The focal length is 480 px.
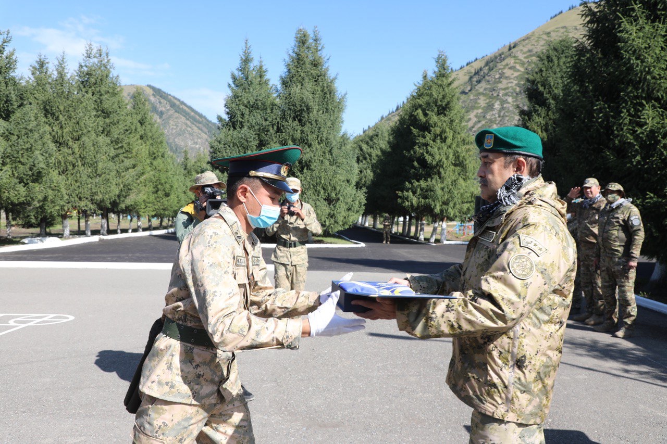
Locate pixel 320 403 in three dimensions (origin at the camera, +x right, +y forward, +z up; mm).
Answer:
(-124, 4637, -1764)

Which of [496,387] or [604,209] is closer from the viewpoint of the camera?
[496,387]

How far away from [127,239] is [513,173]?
1137 inches

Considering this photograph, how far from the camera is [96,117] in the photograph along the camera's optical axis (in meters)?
30.7

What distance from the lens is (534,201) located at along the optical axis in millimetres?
2205

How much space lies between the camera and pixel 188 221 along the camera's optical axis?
581 cm

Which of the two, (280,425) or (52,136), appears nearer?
(280,425)

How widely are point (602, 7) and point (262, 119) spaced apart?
19.0 m

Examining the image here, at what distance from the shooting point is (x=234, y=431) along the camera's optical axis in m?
2.51

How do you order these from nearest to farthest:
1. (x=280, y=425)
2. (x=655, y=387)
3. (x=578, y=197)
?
(x=280, y=425) < (x=655, y=387) < (x=578, y=197)

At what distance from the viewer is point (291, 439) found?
3.88m

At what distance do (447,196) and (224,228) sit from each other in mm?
28009

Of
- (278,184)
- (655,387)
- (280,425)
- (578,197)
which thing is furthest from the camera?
(578,197)

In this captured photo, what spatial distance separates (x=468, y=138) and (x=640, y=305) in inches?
839

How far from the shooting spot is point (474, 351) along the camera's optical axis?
224 centimetres

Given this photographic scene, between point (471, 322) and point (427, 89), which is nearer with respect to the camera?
point (471, 322)

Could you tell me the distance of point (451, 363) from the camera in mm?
2521

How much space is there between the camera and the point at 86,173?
2773 cm

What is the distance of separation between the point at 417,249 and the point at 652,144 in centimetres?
1461

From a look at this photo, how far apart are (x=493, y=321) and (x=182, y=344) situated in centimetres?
145

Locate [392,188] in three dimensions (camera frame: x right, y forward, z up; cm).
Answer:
(412, 3334, 236)

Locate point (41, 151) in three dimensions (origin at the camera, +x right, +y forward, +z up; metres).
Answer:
(-13.55, 22.19, 3.29)

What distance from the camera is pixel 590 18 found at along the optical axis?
1279 centimetres
